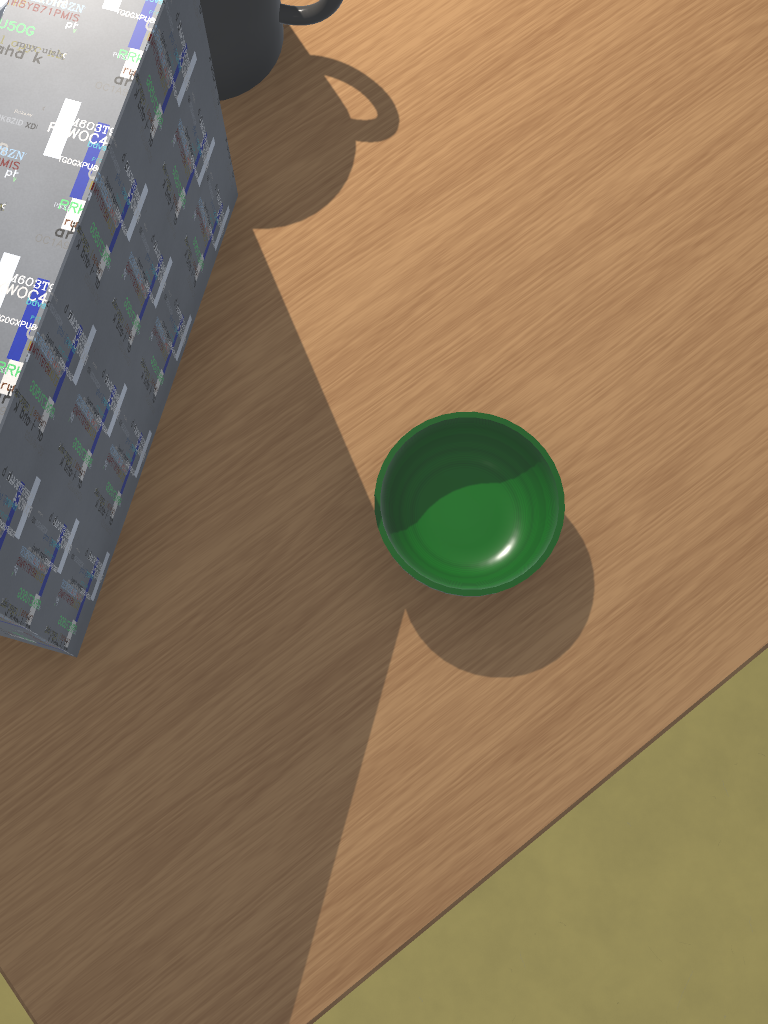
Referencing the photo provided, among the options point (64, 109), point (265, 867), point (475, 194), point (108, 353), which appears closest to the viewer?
point (64, 109)

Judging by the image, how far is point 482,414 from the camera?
0.59m

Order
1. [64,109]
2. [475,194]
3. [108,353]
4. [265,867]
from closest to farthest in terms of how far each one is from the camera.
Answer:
1. [64,109]
2. [108,353]
3. [265,867]
4. [475,194]

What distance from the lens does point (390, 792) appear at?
0.57 metres

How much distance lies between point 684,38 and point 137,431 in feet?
1.27

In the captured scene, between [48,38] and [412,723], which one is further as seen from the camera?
[412,723]

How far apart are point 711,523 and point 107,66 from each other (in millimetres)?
360

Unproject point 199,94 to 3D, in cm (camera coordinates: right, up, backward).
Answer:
(-8.2, 18.6, -53.1)

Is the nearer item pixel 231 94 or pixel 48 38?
pixel 48 38

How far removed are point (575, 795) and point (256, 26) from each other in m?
0.43

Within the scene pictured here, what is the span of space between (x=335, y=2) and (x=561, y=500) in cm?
29.3

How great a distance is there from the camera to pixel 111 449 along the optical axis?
0.55 meters

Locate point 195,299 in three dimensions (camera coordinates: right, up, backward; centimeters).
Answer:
(-9.8, 11.1, -62.0)

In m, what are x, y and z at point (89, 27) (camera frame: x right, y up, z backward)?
(-0.112, 0.184, -0.452)

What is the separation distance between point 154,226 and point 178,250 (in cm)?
4.7

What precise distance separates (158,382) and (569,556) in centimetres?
22.4

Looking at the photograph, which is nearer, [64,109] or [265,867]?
[64,109]

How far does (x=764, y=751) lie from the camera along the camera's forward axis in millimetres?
1249

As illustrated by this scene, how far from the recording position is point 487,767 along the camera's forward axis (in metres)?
0.57

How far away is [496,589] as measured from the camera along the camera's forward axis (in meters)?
0.57

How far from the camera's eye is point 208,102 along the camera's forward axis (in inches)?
21.56

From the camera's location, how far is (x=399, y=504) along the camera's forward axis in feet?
1.96

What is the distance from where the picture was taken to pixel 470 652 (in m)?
0.59
